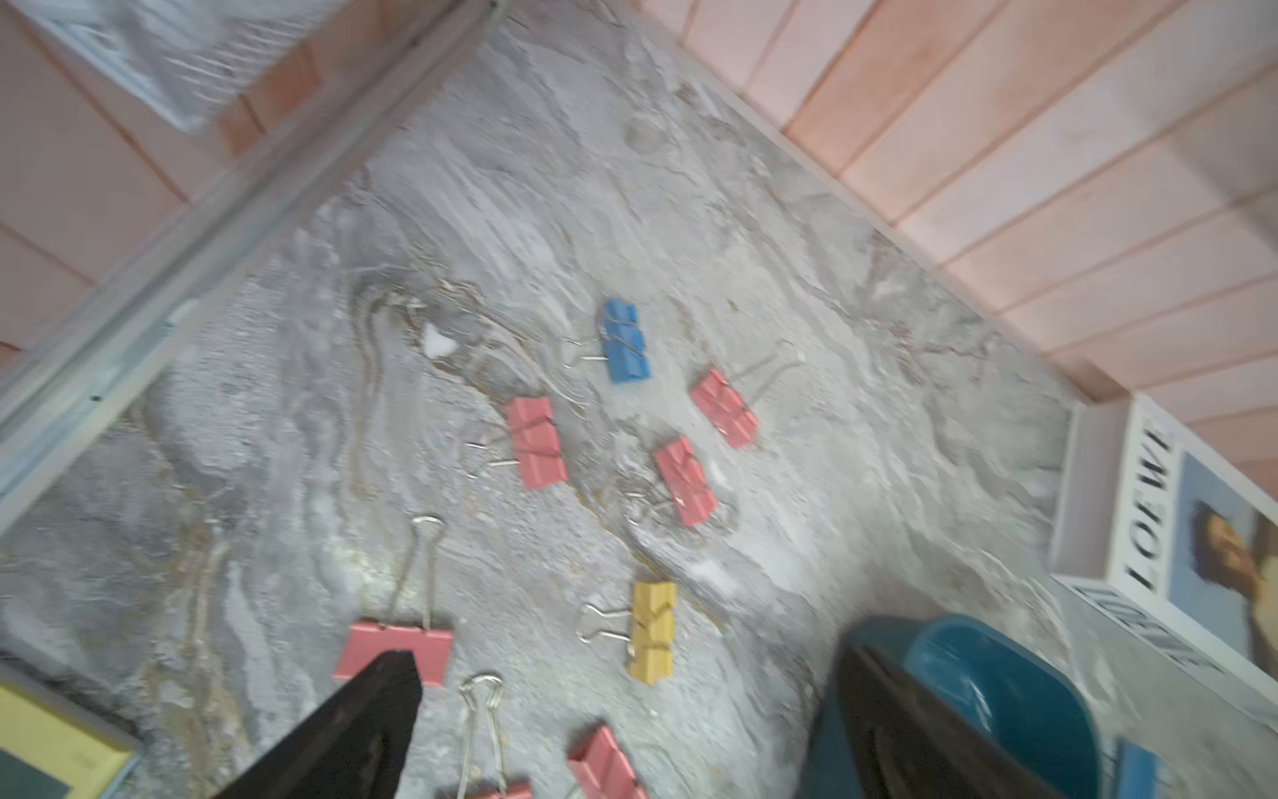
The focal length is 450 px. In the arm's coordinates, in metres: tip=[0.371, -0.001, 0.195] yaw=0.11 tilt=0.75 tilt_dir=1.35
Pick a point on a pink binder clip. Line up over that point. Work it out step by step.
Pink binder clip: pixel (375, 636)
Going straight down, the gripper lands at: (538, 573)
Offset right in the picture ≈ -0.082 m
Offset up in the picture ≈ -0.025 m
Picture right, in the arm's axes = (cos(yaw), sin(yaw)) = (cos(0.11), sin(0.11)) = (0.994, 0.110)
Picture up, in the arm's axes = (-sin(yaw), cos(yaw)) = (-0.110, 0.994)
Move = offset right × picture right + offset up × picture up = -0.082 × (0.994, 0.110) + (-0.025) × (-0.110, 0.994) = (-0.079, -0.034) m
Goal = tip + move = (0.371, -0.001) + (-0.079, -0.034) = (0.292, -0.035) m
Length of the move = √((-0.079)² + (-0.034)²) = 0.086 m
Lined up before the move (within 0.02 m)? 0.086 ≥ 0.02, so no
